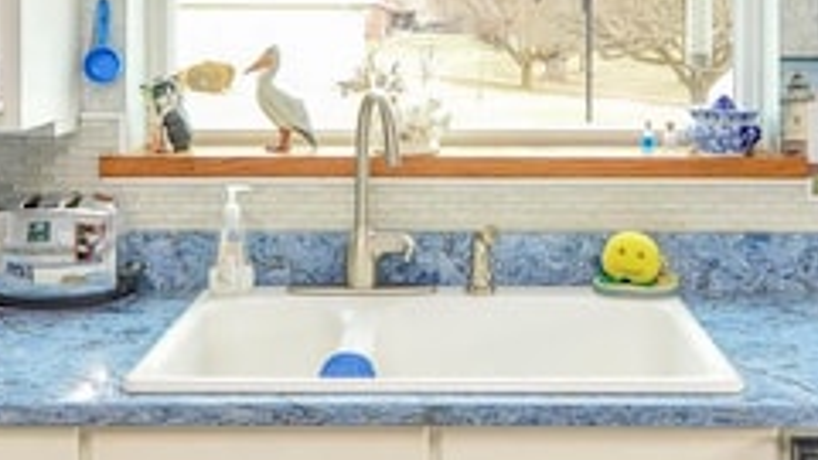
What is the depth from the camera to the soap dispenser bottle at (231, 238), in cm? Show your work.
Edge pixels: (232, 184), (231, 294)
Physical size across the view ≈ 18.3 cm
Size in pixels = √((232 − 231)² + (294 − 184)²) = 110 px
Focal length ≈ 1340 px
Distance from the camera = focal length × physical size ÷ size in pixels = 1340 × 18.3 ÷ 110 = 222.9 cm
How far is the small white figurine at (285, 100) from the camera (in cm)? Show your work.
Edge pixels: (274, 45), (310, 149)
Physical size across the view ≈ 19.2 cm
Size in pixels = √((310 − 274)² + (149 − 45)²) = 110 px
Distance from the camera = focal length × physical size ÷ size in pixels = 1340 × 19.2 ÷ 110 = 233.9 cm
